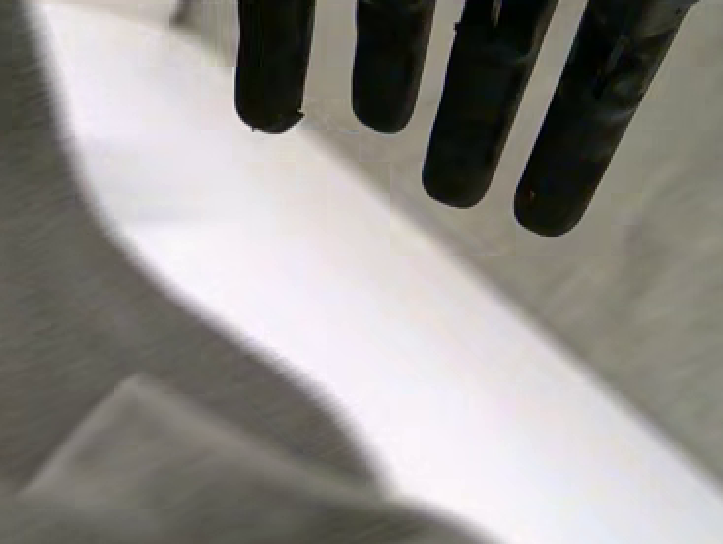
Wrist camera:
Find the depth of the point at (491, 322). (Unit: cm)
Approx. 67.3 cm
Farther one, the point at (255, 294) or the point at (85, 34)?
The point at (85, 34)
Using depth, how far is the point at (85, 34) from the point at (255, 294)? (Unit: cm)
Approx. 40.9 cm
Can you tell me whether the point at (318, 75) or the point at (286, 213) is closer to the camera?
The point at (286, 213)
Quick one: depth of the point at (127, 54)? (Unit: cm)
Approx. 76.5 cm
